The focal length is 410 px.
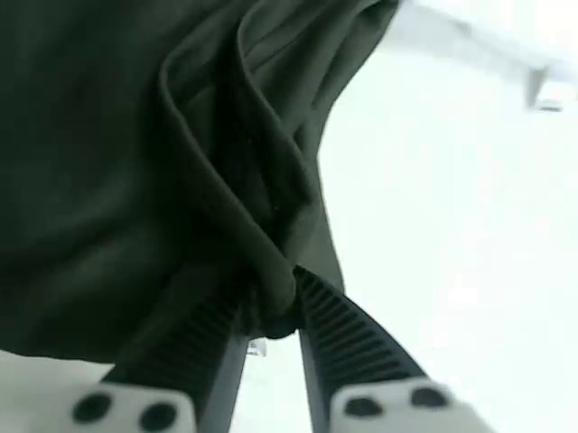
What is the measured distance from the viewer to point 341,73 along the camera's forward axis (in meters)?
0.162

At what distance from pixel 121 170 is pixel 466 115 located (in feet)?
0.479

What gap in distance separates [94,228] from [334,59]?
12.1 cm

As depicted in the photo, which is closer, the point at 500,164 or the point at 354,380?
the point at 354,380

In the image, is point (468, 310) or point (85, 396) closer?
point (85, 396)

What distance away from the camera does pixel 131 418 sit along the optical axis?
70 mm

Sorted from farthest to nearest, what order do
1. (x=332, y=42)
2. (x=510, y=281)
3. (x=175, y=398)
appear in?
(x=510, y=281) > (x=332, y=42) > (x=175, y=398)

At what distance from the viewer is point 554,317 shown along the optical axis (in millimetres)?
197

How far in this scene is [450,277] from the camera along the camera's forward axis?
192 mm

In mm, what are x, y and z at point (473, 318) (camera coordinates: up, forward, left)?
(-52, 198, -91)

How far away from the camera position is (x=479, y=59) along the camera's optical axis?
16.4 centimetres

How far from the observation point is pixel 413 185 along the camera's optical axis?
0.180m

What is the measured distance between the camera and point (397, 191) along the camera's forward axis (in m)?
0.181

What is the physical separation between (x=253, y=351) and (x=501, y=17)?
0.181 meters

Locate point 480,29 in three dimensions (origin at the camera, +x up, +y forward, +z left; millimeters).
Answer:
(71, 160, -76)

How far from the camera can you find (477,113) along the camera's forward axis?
0.170m

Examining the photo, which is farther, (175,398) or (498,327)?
(498,327)

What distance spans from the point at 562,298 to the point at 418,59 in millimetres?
131

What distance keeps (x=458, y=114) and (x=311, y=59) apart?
0.066 meters

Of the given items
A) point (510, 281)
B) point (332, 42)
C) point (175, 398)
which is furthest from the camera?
point (510, 281)

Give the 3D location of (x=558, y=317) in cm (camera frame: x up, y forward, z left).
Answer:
(-5.1, 19.7, -13.2)

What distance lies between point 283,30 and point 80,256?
0.409 ft

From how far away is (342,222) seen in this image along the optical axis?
0.186 m
